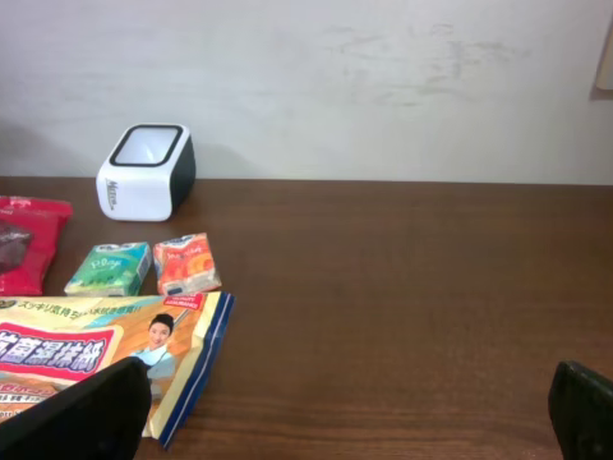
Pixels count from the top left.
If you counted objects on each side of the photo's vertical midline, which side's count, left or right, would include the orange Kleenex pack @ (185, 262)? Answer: left
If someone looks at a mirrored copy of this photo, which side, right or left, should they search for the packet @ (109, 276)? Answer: right
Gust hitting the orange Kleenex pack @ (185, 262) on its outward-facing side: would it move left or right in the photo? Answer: right
